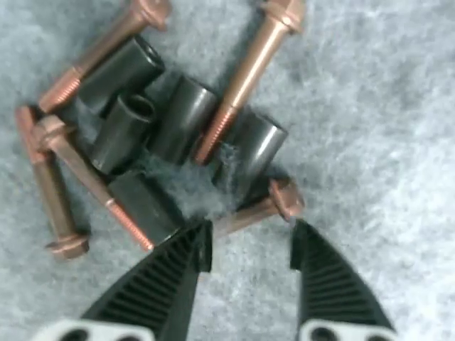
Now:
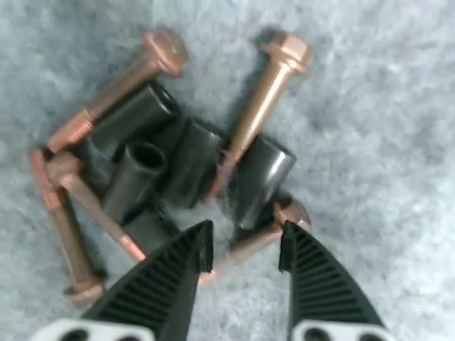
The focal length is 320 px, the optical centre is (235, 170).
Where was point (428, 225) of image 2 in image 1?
[404, 172]
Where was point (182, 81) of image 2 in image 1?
[166, 36]
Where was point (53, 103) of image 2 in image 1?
[41, 59]
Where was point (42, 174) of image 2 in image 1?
[30, 129]
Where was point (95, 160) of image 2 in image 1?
[83, 118]
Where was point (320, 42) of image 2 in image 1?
out of view
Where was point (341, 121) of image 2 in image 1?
[320, 71]
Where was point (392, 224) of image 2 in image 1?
[370, 173]
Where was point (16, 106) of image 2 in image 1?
[6, 64]
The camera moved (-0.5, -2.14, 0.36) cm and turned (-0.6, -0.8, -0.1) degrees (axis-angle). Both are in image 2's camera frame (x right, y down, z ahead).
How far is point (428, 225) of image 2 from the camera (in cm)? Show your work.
In image 1: (404, 172)
Lens distortion: small
With the camera's turn undone = (404, 172) rotated by (0.6, 0.8, 0.1) degrees = (410, 169)
Parallax in y = 169 - 225 = -56 px
Pixels from centre = 169 - 170 = -1 px
Depth = (focal length · move down - pixels from centre · move ahead) / parallax = (320 · (-2.14) - (-1) · 0.36) / (-56) = (-684.8 - (-0.36)) / (-56) = -684.44 / (-56) = 12.2 cm
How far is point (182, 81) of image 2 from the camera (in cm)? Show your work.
In image 1: (166, 36)
Lens distortion: small
With the camera's turn undone = (166, 36) rotated by (0.6, 0.8, 0.1) degrees = (171, 32)
Parallax in y = 32 - 81 = -49 px
Pixels from centre = 32 - 170 = -138 px
Depth = (focal length · move down - pixels from centre · move ahead) / parallax = (320 · (-2.14) - (-138) · 0.36) / (-49) = (-684.8 - (-49.68)) / (-49) = -635.12 / (-49) = 13.0 cm
